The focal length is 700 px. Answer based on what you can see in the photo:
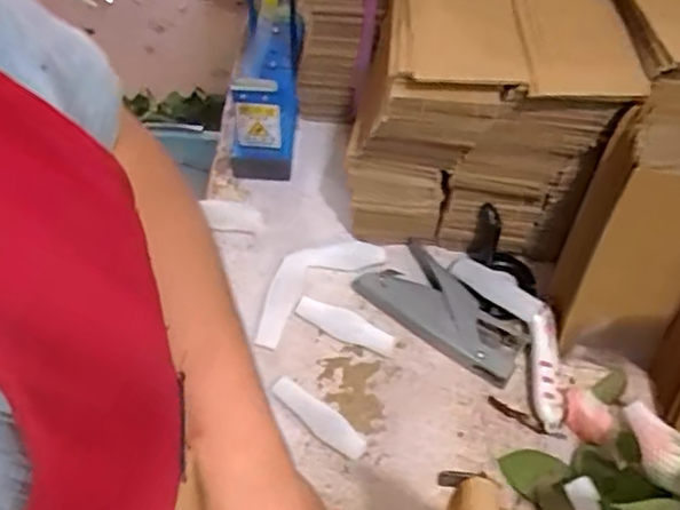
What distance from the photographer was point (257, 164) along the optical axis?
696 millimetres

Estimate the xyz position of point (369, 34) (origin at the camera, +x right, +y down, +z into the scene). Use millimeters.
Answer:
(27, -202, 644)

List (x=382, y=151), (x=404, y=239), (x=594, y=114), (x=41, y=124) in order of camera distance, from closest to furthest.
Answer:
(x=41, y=124) < (x=594, y=114) < (x=382, y=151) < (x=404, y=239)

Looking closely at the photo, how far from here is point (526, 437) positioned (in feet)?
1.864

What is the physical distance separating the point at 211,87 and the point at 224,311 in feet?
5.791

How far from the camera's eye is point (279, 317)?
0.621m

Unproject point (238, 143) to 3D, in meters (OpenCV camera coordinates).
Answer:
(-0.098, -0.108, 0.679)

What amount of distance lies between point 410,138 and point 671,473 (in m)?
0.292

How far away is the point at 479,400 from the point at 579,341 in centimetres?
10.3

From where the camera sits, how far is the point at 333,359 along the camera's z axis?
60.1 centimetres

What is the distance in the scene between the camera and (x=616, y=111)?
50.5cm

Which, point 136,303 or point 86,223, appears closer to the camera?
point 86,223

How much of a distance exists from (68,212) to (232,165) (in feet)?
1.527

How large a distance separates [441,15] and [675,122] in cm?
18.7

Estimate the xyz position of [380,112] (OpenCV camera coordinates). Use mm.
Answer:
(29, -103, 509)

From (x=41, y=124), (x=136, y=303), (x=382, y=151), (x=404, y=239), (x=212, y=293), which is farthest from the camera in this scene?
(x=404, y=239)

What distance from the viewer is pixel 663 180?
0.460 metres

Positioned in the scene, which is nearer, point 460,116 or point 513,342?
point 460,116

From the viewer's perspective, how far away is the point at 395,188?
600 millimetres

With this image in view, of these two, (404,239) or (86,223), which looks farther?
(404,239)

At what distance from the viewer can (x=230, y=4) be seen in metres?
2.156

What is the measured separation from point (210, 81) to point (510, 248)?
5.259 feet

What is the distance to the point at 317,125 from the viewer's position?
0.751 metres
